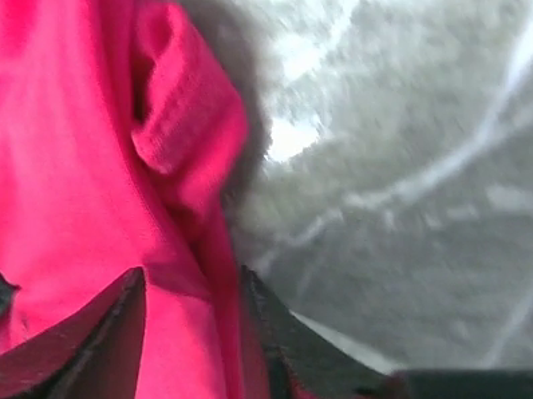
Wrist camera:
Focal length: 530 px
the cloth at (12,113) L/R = left
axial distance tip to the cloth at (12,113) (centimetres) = 4.1
